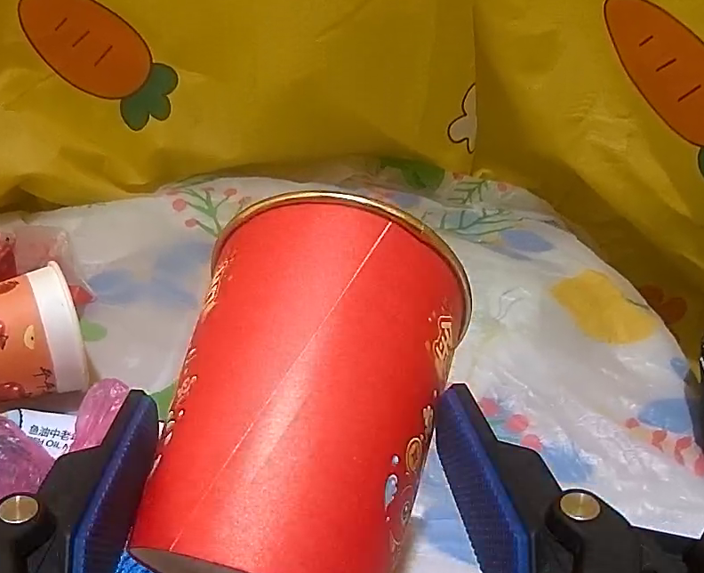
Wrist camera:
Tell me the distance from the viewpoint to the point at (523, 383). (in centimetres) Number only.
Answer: 29.5
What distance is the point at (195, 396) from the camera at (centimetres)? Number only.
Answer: 9.9
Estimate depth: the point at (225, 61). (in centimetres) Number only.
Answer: 39.7
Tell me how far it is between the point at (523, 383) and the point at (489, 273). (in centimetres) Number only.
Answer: 9.4
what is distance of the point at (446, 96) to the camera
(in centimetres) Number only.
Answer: 42.3
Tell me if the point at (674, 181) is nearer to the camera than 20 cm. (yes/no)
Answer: No
